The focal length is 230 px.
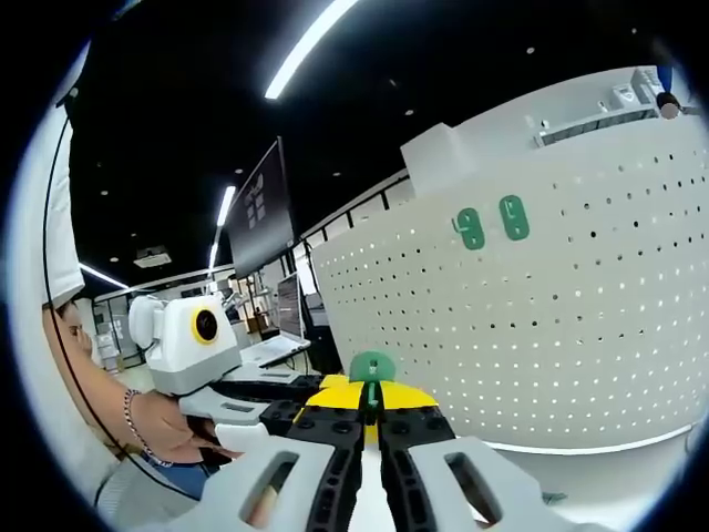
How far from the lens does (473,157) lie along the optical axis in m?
2.326

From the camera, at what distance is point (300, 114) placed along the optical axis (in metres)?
2.034

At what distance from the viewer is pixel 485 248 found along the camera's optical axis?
0.224 metres

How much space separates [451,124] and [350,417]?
334.7 centimetres

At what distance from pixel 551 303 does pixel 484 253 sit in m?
0.090

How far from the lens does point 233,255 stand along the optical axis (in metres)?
1.007

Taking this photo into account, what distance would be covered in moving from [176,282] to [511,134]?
22.791 ft

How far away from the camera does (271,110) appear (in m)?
1.811

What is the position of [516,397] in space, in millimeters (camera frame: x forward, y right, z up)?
(214, 184, -153)

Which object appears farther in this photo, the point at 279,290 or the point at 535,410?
the point at 279,290

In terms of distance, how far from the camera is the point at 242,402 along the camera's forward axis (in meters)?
0.112

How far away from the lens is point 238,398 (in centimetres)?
12.6

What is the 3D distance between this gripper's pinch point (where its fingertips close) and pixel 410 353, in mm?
225

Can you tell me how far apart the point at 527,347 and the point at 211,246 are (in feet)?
18.332

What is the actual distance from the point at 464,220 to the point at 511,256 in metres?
0.065

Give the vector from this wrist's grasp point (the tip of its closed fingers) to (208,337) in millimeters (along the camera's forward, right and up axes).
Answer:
(10, -126, 8)

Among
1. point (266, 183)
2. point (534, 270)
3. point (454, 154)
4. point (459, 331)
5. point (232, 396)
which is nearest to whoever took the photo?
point (232, 396)

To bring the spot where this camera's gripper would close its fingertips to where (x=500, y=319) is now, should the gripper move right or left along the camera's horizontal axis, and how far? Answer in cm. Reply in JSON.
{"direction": "right", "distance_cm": 13.5}

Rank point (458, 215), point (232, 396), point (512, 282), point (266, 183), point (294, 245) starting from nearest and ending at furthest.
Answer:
1. point (232, 396)
2. point (512, 282)
3. point (458, 215)
4. point (294, 245)
5. point (266, 183)

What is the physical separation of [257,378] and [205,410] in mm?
59

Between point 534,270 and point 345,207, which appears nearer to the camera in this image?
point 534,270

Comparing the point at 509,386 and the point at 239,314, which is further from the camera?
the point at 239,314

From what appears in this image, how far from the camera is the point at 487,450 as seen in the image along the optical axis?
4.6 centimetres

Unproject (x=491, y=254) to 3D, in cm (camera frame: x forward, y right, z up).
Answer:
(22.1, 13.0, 1.9)

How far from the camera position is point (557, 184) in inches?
5.96

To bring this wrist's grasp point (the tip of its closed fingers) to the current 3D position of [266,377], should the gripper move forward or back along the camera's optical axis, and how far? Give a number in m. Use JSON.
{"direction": "forward", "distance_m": 0.031}

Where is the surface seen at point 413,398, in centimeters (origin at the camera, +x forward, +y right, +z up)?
(8.6, 1.9, -5.2)
